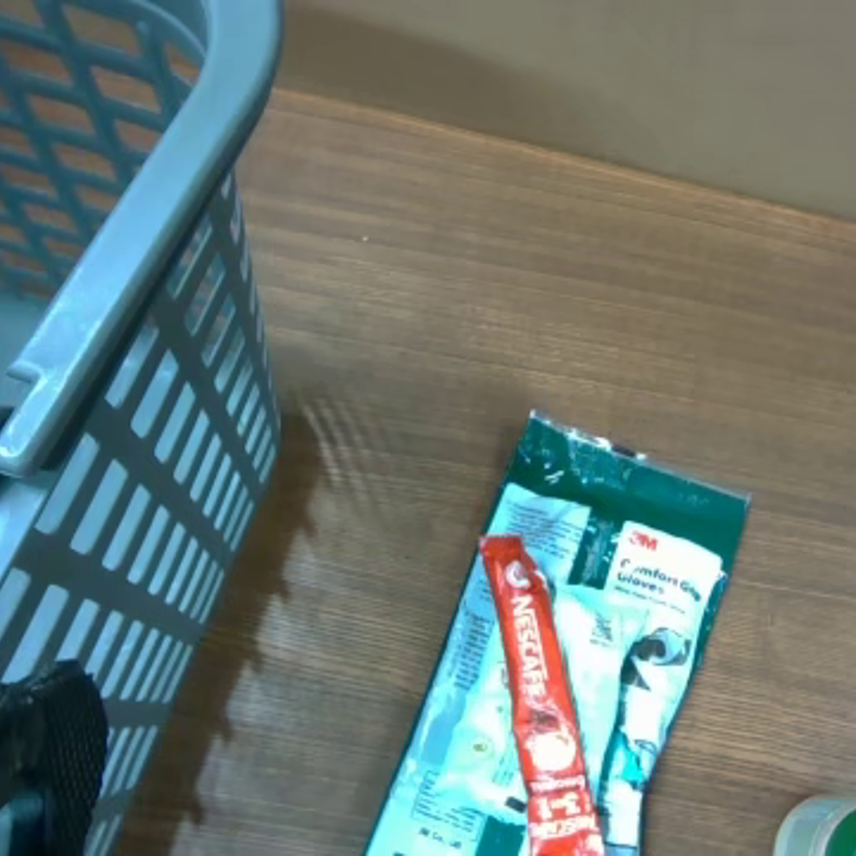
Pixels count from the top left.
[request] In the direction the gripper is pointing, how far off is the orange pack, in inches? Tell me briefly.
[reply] Estimated 6.5 in.
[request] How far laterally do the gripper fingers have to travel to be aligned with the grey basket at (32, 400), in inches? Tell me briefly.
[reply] Should be 4.1 in to the left.
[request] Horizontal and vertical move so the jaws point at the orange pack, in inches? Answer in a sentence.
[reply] It needs 0.3 in to the right and 9.2 in down.
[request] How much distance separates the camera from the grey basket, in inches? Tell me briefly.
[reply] Maybe 6.2 in.
